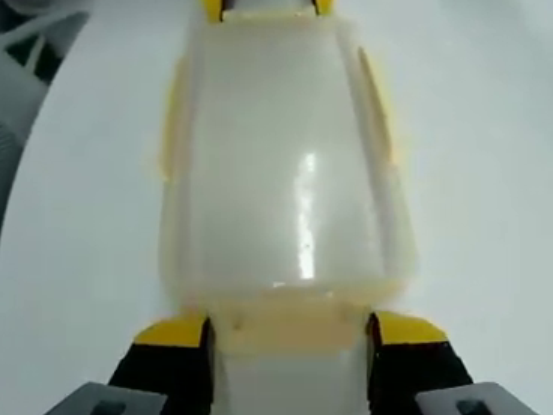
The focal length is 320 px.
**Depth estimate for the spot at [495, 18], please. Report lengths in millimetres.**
201

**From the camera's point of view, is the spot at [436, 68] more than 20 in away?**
no

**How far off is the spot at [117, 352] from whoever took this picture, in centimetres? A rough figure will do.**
13

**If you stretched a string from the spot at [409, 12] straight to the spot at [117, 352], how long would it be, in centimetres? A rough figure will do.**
29

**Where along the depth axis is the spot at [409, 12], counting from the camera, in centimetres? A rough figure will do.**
20

